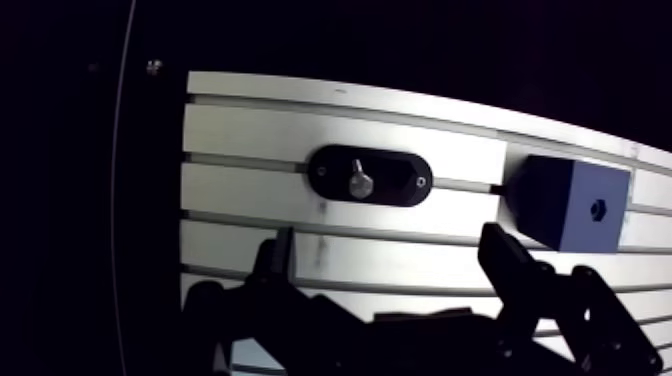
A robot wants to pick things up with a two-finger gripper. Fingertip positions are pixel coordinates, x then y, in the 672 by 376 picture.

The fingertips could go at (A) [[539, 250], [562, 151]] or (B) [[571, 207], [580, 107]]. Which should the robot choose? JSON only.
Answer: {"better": "A", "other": "finger_hits_object"}

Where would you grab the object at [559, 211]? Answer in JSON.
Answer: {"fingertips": [[544, 251], [576, 154]]}

